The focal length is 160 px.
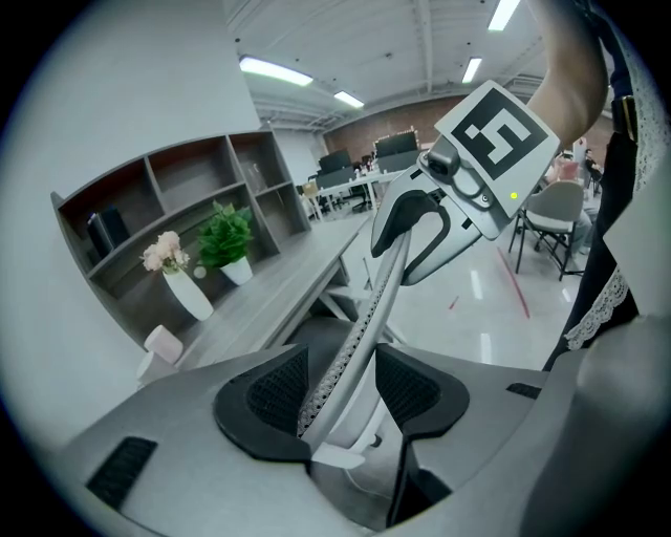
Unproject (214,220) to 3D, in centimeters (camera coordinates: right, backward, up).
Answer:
(-38.1, -40.6, 14.8)

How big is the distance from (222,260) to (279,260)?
0.223 metres

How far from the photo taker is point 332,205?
13.764 feet

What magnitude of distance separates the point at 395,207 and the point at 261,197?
78.4 centimetres

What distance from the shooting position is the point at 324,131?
451.4cm

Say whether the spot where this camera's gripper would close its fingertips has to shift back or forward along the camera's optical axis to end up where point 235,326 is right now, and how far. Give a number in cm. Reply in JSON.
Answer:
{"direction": "forward", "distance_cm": 25.0}

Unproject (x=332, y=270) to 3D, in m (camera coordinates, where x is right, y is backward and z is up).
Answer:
(-0.018, -0.566, -0.006)

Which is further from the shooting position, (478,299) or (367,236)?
(367,236)

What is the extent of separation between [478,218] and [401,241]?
0.086 metres

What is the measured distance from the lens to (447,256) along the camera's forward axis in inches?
5.10

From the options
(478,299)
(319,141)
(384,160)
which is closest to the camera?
(478,299)

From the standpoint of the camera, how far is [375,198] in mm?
2741

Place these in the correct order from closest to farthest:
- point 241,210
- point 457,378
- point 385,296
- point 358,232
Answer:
point 457,378, point 385,296, point 241,210, point 358,232

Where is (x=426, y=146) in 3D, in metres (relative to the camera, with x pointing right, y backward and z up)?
(1.261, -1.754, 1.750)

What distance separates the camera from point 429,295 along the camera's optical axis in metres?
1.101

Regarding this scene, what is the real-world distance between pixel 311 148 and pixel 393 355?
6041mm

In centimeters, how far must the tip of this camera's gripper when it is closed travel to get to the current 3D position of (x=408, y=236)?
14.3

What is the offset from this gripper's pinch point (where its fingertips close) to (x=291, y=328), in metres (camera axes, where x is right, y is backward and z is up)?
(-0.131, -0.291, -0.109)

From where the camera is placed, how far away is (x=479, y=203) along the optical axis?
10.2cm

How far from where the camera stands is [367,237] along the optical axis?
2.319m

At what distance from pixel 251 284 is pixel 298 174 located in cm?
463.4

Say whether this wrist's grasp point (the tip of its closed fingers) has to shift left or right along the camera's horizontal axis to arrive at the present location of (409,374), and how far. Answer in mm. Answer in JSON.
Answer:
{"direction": "right", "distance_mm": 23}

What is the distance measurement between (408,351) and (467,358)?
0.980 m

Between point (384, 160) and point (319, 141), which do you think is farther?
point (319, 141)

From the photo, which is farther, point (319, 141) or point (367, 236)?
point (319, 141)

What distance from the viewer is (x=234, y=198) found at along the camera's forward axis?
0.574 m

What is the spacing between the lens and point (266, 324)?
0.336m
